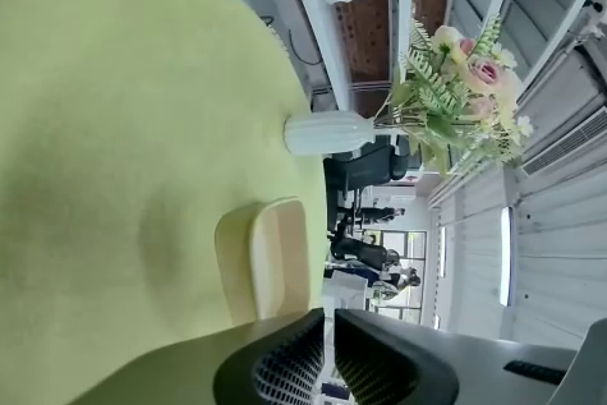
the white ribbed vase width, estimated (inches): 2.4
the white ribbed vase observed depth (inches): 10.3
